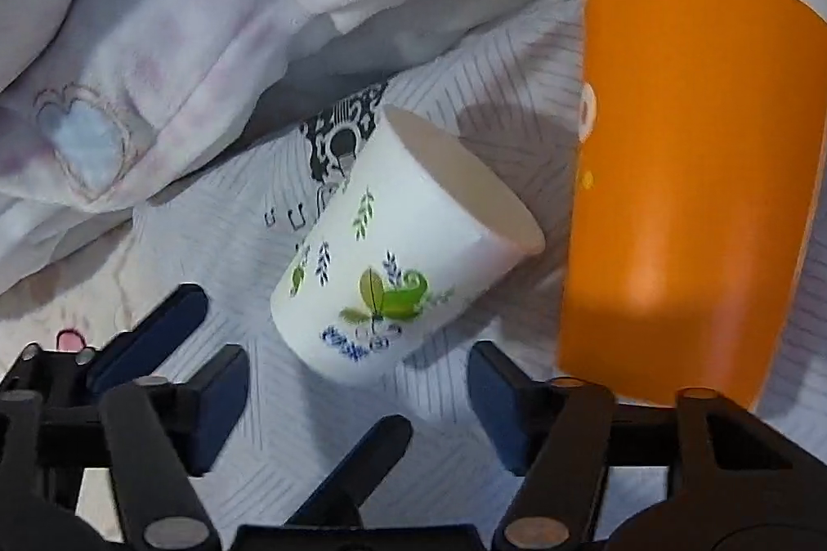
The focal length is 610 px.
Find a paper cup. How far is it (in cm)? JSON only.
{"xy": [422, 230], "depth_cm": 17.0}
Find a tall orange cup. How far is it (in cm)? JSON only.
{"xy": [713, 15], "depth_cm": 12.2}
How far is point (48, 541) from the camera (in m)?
0.051
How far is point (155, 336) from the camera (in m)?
0.200
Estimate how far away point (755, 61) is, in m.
0.118
